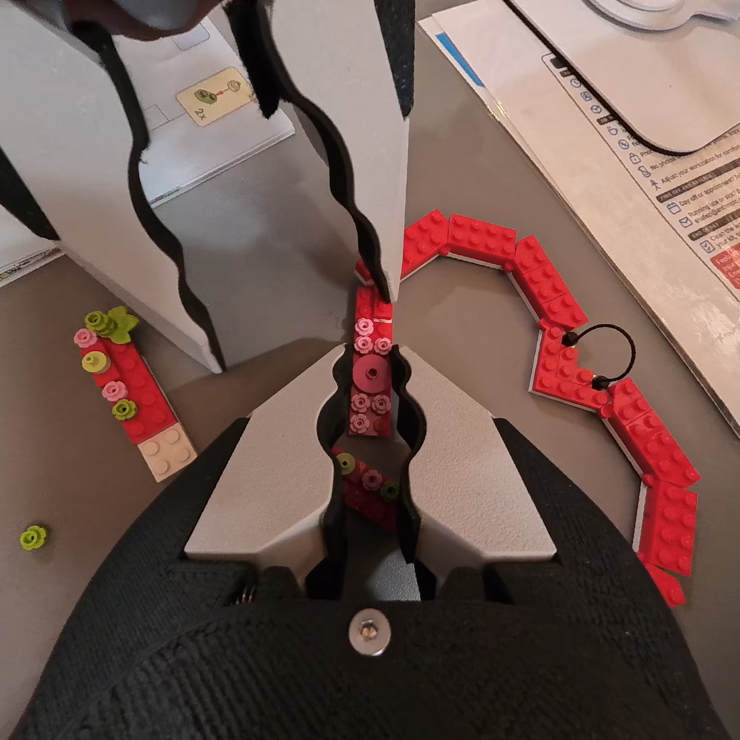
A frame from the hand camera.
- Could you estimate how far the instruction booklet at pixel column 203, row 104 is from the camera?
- approximately 181 mm
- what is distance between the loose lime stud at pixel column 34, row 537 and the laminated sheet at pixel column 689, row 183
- approximately 344 mm
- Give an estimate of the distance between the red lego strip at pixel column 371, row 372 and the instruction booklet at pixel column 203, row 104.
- approximately 157 mm
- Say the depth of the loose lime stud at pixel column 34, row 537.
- approximately 123 mm
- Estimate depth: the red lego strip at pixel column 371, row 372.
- approximately 146 mm
